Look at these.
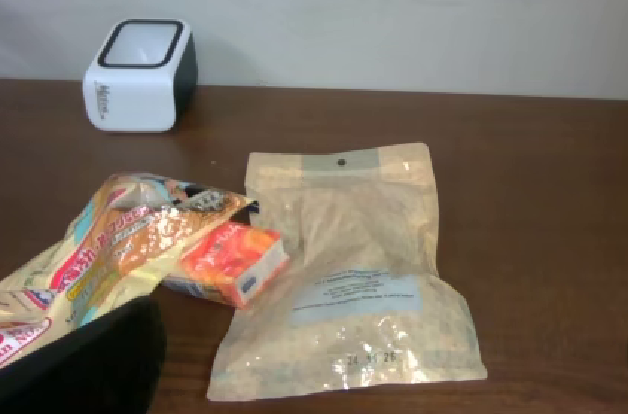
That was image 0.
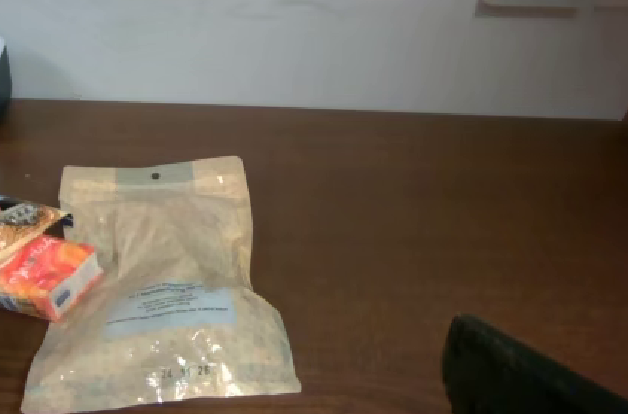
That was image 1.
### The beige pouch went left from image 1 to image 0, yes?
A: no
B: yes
A

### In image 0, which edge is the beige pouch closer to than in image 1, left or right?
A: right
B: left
A

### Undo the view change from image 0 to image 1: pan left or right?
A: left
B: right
A

